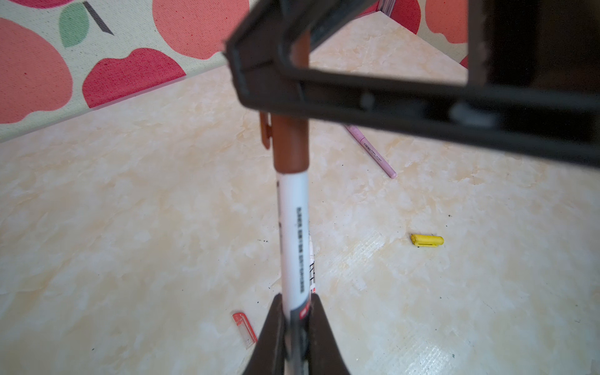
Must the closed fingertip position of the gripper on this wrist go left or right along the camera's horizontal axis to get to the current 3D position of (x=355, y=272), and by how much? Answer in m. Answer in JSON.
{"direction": "right", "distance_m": 0.078}

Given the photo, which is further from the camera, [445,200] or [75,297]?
[445,200]

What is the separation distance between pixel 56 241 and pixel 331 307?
0.359 meters

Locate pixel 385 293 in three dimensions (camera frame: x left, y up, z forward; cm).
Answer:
(-11.2, -12.8, 26.1)

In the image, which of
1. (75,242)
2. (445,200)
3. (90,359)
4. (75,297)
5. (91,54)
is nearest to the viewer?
(90,359)

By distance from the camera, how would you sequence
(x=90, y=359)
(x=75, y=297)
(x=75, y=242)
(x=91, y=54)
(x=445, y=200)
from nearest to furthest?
(x=90, y=359)
(x=75, y=297)
(x=75, y=242)
(x=445, y=200)
(x=91, y=54)

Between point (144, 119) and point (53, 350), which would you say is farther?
point (144, 119)

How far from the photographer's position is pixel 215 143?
356mm

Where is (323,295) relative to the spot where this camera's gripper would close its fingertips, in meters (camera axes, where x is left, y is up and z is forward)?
(-0.035, -0.078, 0.163)

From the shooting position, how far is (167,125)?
0.370 m

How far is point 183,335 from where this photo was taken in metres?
0.232

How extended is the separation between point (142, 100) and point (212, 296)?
1.181 feet

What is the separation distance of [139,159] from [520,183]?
624mm

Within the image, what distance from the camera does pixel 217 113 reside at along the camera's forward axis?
38.9 cm

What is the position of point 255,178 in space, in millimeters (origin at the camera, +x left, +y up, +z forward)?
(62, 6, 329)

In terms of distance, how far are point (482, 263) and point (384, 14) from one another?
0.635 meters

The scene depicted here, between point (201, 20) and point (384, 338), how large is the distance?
575 millimetres

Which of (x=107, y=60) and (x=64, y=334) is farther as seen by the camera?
(x=107, y=60)

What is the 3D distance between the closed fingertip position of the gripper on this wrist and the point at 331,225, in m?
0.211

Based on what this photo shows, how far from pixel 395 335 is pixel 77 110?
624mm

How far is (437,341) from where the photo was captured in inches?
9.47

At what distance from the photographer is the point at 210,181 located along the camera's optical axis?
32.2 cm

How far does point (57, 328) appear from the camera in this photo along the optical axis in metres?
0.229

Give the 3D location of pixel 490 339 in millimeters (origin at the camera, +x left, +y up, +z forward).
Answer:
(-227, -170, 244)

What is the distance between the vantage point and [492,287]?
0.272 metres

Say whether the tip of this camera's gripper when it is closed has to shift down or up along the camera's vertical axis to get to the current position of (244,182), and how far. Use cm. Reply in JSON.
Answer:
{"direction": "up", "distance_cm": 5.1}

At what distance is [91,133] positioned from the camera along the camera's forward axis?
35.3 centimetres
